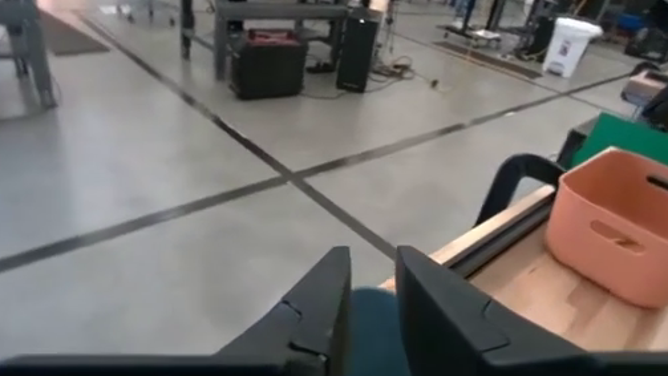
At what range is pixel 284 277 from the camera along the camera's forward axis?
159.4 cm

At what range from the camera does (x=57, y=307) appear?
1.324 m

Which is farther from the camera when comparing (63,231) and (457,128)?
(457,128)

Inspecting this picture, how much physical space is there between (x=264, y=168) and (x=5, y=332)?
130.2 centimetres

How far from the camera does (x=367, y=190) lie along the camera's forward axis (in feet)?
7.320

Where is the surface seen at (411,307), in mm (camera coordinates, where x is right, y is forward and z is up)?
(16, 88, -25)

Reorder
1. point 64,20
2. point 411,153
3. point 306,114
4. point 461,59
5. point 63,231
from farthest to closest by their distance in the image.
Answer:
point 461,59 > point 64,20 > point 306,114 > point 411,153 > point 63,231

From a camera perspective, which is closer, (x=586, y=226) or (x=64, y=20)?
(x=586, y=226)

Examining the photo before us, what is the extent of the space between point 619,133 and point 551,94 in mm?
3331

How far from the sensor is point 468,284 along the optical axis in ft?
0.267

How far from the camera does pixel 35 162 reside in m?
1.974

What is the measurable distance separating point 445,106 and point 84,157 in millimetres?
2637

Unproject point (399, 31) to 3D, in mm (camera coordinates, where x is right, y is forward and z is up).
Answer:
(829, 5482, 1995)

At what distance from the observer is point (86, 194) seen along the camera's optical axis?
1.835 meters

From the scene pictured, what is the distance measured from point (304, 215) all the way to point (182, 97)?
149.5cm

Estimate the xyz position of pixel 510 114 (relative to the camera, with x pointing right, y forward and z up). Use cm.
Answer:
(149.8, 363.7, 62.0)

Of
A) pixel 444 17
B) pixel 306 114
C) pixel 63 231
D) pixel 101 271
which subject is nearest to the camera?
pixel 101 271

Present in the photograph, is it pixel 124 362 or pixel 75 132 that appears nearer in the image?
pixel 124 362

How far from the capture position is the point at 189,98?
9.488 ft

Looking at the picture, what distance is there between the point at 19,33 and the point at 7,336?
1951mm

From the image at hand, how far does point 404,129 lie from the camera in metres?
3.007

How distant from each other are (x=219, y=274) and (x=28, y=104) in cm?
179.0

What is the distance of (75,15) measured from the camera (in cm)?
415.6
